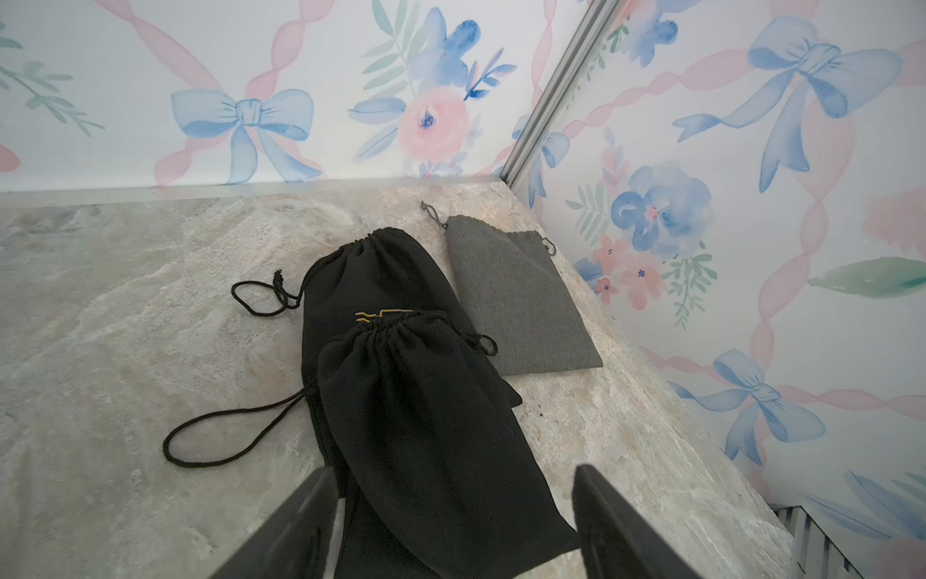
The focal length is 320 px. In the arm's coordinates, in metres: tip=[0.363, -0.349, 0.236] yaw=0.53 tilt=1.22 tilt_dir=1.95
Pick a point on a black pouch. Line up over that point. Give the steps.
Black pouch: pixel (425, 425)
Where the gripper would land: (346, 553)
Gap right in the picture ≈ 0.023 m
Gap up in the picture ≈ 0.057 m
Picture right, in the arm's axes = (cos(yaw), sin(yaw)) = (cos(0.53), sin(0.53)) = (0.863, 0.506)
Picture up, in the arm's axes = (-sin(yaw), cos(yaw)) = (-0.506, 0.863)
Move = gap right × picture right + gap up × picture up = 0.023 × (0.863, 0.506) + 0.057 × (-0.506, 0.863) = (-0.009, 0.061) m
Target = tip + move = (0.363, -0.349) + (-0.009, 0.061) = (0.354, -0.288) m
Distance to move = √((-0.009)² + 0.061²) = 0.062 m
Lined up to begin with (within 0.02 m)? 0.062 ≥ 0.02, so no
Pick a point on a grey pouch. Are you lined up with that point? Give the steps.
Grey pouch: pixel (512, 300)
Where the gripper would land: (346, 553)
Gap right in the picture ≈ 0.166 m
Gap up in the picture ≈ 0.274 m
Picture right, in the arm's axes = (cos(yaw), sin(yaw)) = (cos(0.53), sin(0.53)) = (0.863, 0.506)
Picture up, in the arm's axes = (-sin(yaw), cos(yaw)) = (-0.506, 0.863)
Move = gap right × picture right + gap up × picture up = 0.166 × (0.863, 0.506) + 0.274 × (-0.506, 0.863) = (0.005, 0.320) m
Target = tip + move = (0.363, -0.349) + (0.005, 0.320) = (0.368, -0.029) m
Distance to move = √(0.005² + 0.320²) = 0.320 m
Lined up (within 0.02 m)? 0.320 ≥ 0.02, so no
